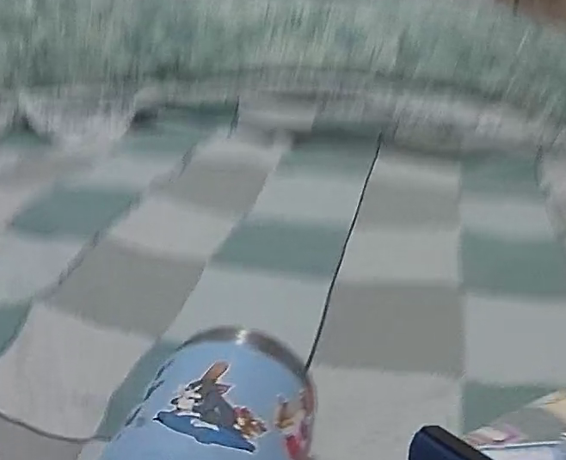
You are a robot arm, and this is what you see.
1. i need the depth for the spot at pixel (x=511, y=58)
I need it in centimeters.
In camera coordinates, the spot at pixel (x=511, y=58) has a depth of 81.0 cm.
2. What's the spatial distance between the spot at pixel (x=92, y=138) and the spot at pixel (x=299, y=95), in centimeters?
In the real scene, the spot at pixel (x=92, y=138) and the spot at pixel (x=299, y=95) are separated by 26.4 cm, point to point.
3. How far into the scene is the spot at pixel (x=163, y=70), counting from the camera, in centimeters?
From where the picture was taken, the spot at pixel (x=163, y=70) is about 85.1 cm away.
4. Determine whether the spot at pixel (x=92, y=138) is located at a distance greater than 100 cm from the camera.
no
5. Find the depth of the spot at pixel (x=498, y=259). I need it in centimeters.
The spot at pixel (x=498, y=259) is at a depth of 51.6 cm.
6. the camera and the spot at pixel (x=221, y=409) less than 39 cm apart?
yes
